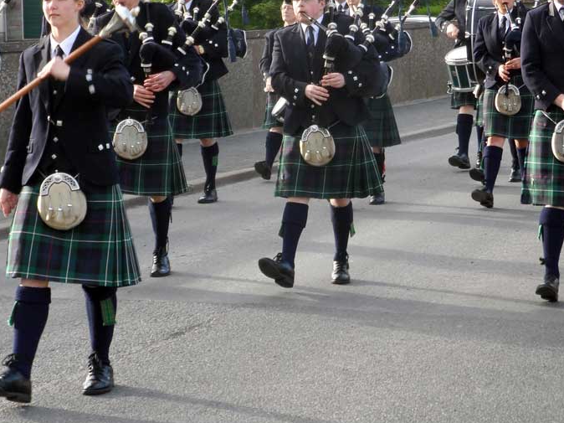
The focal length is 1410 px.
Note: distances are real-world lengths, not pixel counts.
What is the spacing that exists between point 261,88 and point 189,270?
30.6 ft

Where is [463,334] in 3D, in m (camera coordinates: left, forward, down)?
(-0.85, 6.67, 0.58)

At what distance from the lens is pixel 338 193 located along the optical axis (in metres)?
7.85

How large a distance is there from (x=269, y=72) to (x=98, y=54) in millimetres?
2708

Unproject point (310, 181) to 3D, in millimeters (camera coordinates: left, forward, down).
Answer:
(-155, 7821, -167)

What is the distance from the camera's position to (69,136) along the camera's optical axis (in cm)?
548

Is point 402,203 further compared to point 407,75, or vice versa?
point 407,75

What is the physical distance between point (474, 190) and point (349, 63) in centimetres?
364

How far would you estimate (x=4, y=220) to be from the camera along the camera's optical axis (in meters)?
10.3

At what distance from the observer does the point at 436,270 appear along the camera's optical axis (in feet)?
27.5

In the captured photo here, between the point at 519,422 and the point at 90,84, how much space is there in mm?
2034

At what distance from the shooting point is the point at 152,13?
8153 millimetres

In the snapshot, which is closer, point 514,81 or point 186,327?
point 186,327

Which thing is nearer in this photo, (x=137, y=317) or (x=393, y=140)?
(x=137, y=317)

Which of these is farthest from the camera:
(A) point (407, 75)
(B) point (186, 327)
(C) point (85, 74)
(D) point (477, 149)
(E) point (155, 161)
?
(A) point (407, 75)

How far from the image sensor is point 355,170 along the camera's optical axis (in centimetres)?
787

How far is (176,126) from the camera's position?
11.6 m

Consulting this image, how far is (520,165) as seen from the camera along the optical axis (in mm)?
12417

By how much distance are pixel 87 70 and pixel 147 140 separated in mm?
2943

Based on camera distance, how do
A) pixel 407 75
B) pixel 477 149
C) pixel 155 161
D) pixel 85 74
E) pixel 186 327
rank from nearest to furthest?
pixel 85 74 < pixel 186 327 < pixel 155 161 < pixel 477 149 < pixel 407 75

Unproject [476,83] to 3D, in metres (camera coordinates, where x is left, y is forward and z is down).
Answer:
(-1.71, 12.38, -1.13)

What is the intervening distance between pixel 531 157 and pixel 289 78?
1406 mm

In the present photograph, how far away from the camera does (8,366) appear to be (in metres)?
5.46
